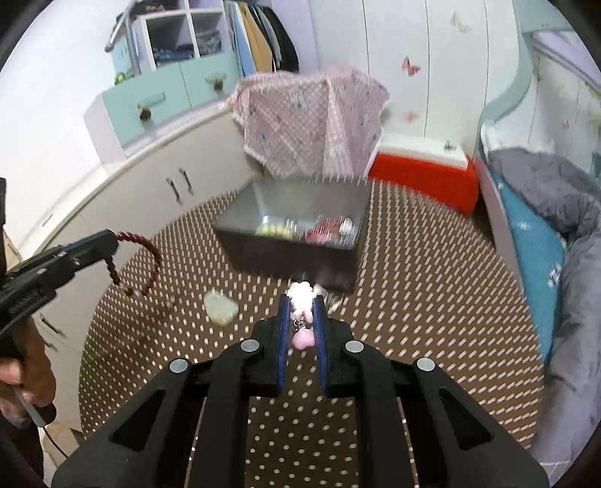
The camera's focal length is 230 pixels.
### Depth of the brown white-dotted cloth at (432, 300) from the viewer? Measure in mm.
Around 194 mm

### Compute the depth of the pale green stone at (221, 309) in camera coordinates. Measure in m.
Around 0.216 m

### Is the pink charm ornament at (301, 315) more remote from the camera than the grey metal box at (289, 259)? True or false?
False

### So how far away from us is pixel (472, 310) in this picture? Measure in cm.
Around 17.6 cm

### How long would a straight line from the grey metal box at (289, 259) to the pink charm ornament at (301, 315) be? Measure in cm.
Around 8.9 cm

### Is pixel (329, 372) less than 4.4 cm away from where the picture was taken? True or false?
False

